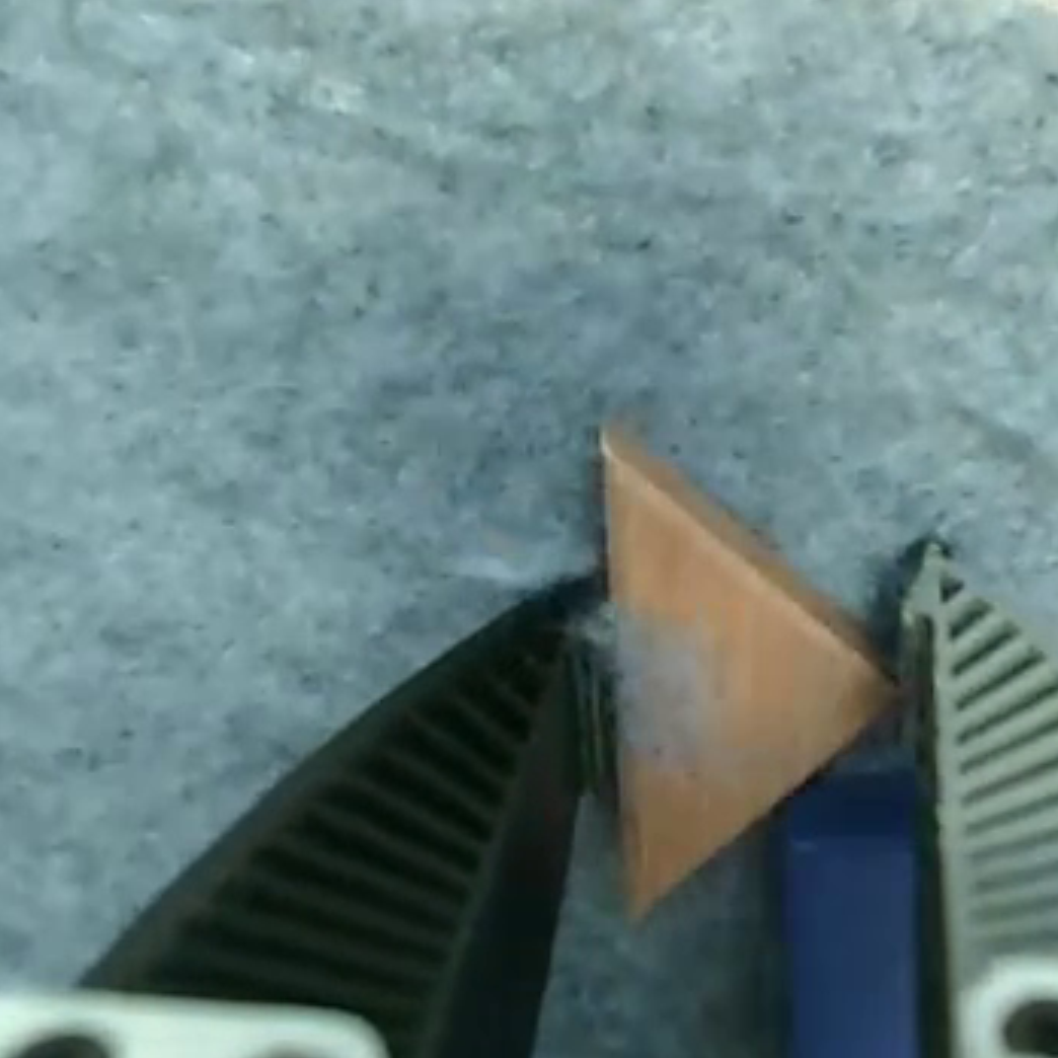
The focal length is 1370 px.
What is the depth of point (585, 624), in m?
0.115
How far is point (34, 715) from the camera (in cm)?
12.2
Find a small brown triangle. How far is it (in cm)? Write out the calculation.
Location: (712, 664)
Edges: (615, 671), (870, 656)
Apparent size = sqrt((870 - 615)**2 + (671 - 656)**2) = 255 px
Real size ~ 2.1 cm
Distance from the camera = focal length * real size / apparent size = 1370 * 2.1 / 255 = 11.3 cm
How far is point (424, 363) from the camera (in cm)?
10.9
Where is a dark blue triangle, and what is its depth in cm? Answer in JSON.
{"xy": [864, 937], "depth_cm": 12.3}
